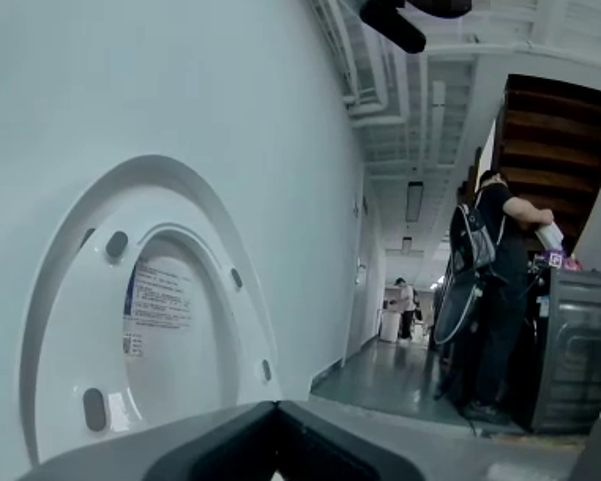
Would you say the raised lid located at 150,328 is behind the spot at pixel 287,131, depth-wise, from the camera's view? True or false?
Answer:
false
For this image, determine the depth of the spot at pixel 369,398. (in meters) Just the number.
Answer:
1.255
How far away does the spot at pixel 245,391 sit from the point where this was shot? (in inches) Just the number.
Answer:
12.7
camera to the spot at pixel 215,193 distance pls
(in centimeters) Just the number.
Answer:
44.9
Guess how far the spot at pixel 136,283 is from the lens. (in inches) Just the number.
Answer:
11.2
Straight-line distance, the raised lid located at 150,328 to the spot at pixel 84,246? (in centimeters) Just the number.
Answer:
15.6
